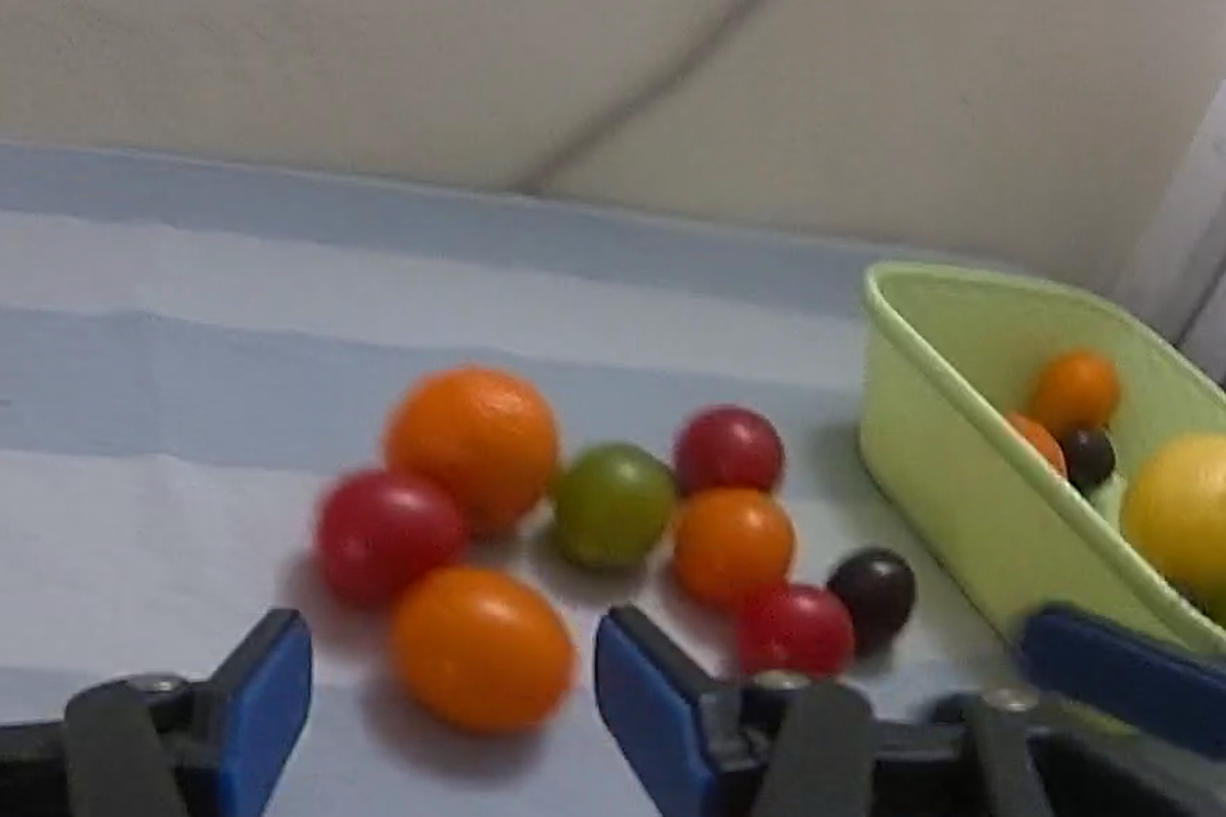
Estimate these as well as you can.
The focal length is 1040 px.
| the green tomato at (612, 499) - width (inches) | 1 |
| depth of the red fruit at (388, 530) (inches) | 8 |
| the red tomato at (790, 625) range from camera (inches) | 8 |
